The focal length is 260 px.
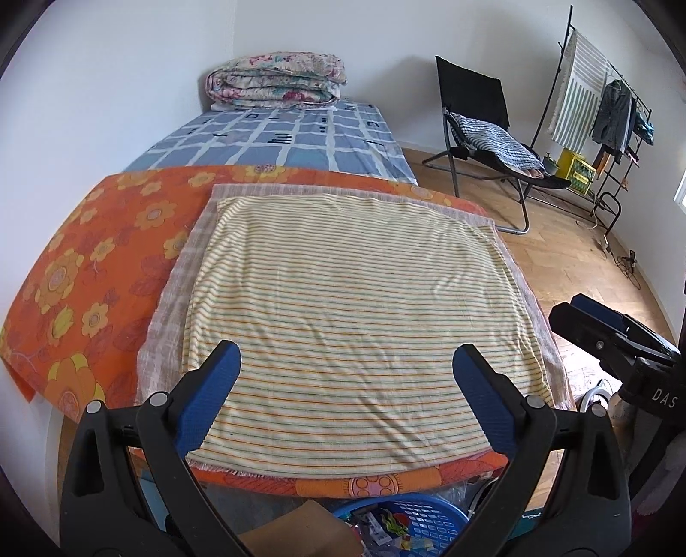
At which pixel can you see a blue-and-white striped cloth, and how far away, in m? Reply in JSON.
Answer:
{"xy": [492, 141], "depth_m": 1.044}

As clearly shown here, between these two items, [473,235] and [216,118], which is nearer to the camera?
[473,235]

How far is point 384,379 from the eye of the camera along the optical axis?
287mm

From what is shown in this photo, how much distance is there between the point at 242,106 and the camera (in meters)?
1.11

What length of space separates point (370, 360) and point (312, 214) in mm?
284

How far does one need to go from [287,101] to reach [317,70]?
23.1cm

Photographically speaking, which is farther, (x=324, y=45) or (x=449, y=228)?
(x=324, y=45)

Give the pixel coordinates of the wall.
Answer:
(106, 85)

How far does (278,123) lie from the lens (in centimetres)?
97.2

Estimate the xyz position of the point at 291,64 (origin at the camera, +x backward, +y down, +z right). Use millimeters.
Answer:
(-975, -999, -255)

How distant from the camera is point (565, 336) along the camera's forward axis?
107 mm

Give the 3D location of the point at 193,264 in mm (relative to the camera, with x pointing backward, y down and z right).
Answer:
(-358, -10, -231)

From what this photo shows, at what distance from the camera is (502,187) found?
1.62 meters

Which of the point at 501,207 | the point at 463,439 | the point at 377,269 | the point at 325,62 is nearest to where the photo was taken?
the point at 463,439

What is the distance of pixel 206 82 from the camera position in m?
0.96

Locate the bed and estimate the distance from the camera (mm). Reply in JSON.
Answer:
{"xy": [283, 137], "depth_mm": 840}

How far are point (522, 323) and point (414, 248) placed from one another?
241 millimetres

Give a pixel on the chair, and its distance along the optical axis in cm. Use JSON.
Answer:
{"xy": [471, 94], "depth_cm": 124.7}

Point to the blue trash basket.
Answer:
(428, 521)

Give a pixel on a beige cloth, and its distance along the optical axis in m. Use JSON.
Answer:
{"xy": [171, 296], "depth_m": 0.314}

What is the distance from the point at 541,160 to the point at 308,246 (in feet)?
6.81

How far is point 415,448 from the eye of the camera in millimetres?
235

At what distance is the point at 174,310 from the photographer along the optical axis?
29.9cm
